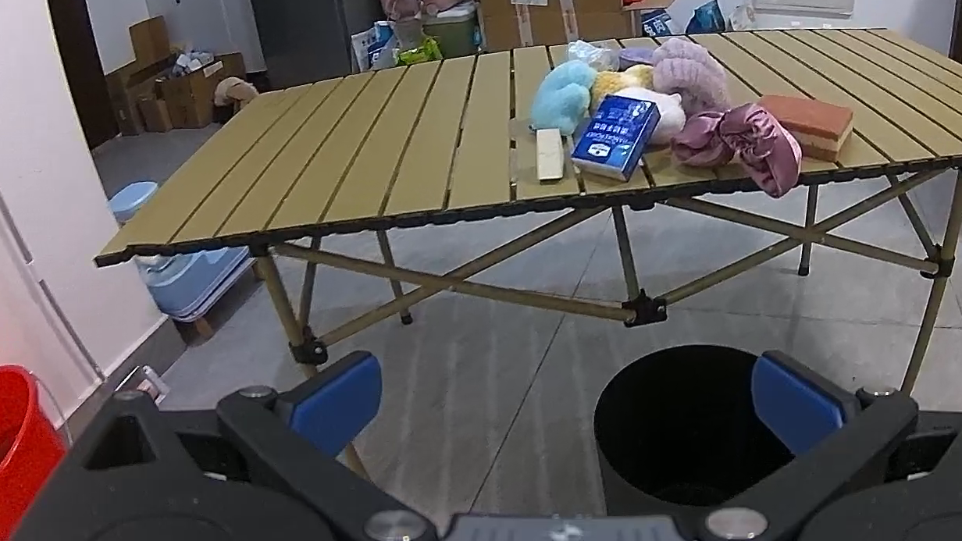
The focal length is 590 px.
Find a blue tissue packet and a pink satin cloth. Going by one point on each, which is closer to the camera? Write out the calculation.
Blue tissue packet: pixel (612, 144), depth ≈ 50.2 cm
Pink satin cloth: pixel (747, 133), depth ≈ 45.5 cm
Compare the depths: 45.5 < 50.2
Closer: pink satin cloth
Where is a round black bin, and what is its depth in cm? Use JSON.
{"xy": [682, 436], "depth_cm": 69.3}
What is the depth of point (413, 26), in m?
2.325
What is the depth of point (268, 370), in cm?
102.9
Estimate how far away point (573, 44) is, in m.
0.708
